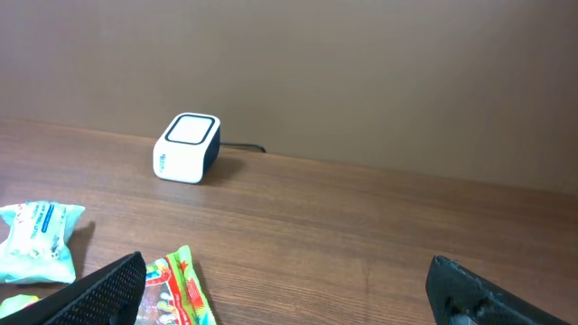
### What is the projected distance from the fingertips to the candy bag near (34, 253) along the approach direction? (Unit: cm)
The axial distance from the jaws to the candy bag near (34, 253) is 14.9 centimeters.

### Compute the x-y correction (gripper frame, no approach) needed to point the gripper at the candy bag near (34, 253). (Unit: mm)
The sideways and vertical offset from the gripper's axis to the candy bag near (34, 253) is 248 millimeters left and 130 millimeters down.

